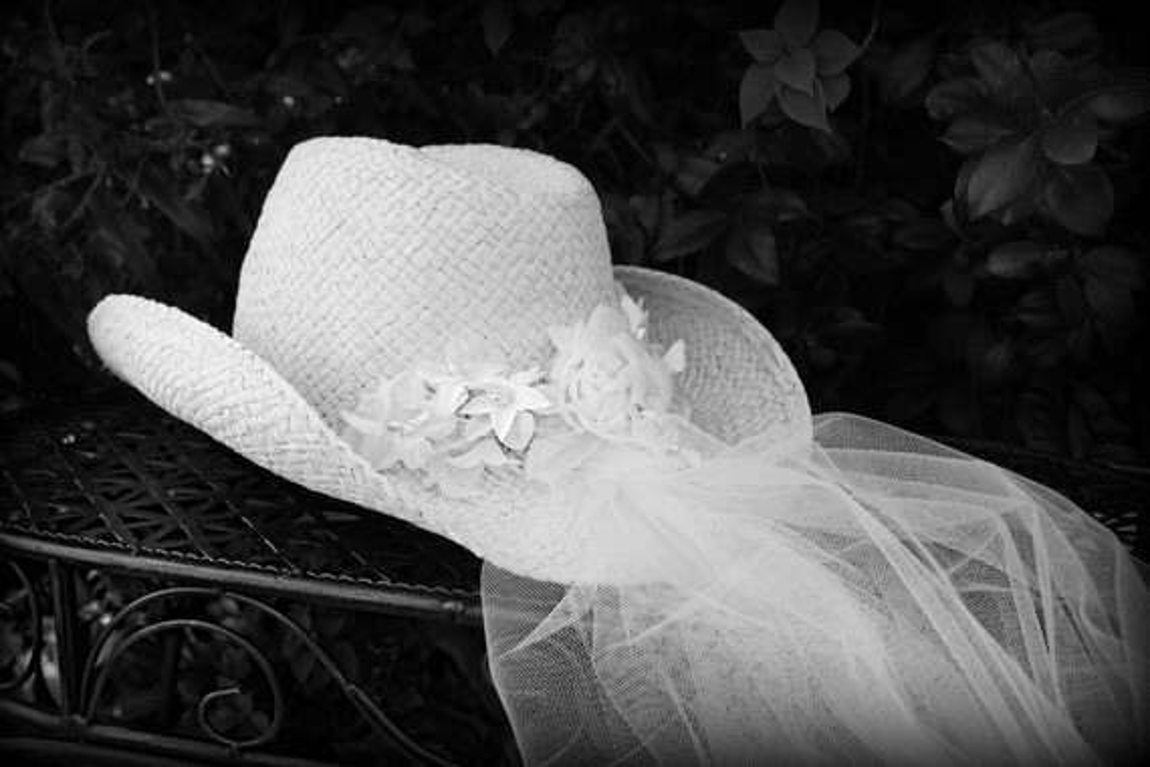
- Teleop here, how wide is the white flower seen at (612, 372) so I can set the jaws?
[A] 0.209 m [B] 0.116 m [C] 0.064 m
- C
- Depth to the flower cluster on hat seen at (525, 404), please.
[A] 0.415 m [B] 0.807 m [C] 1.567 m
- B
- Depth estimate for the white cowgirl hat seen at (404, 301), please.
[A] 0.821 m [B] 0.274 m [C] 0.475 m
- A
